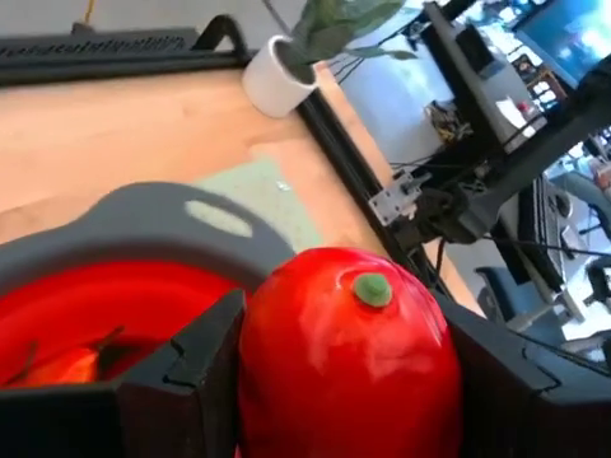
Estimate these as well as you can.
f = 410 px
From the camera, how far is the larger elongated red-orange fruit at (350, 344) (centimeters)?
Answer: 7.4 cm.
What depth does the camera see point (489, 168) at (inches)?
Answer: 24.5 in, roughly.
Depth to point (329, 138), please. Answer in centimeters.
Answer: Its depth is about 69.7 cm.
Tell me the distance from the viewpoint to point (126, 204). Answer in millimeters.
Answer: I'd estimate 154 mm.
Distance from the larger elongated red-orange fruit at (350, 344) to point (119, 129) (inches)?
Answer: roughly 17.4 in
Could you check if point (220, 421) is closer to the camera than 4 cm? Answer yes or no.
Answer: no
